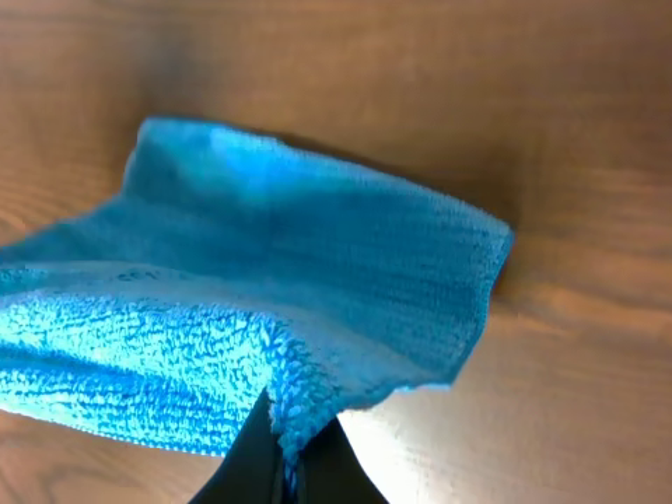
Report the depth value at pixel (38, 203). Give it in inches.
16.0in
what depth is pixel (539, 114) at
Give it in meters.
0.262m
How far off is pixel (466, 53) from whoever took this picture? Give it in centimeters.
27.8cm
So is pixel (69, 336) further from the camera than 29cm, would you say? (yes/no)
no
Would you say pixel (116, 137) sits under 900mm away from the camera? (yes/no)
yes
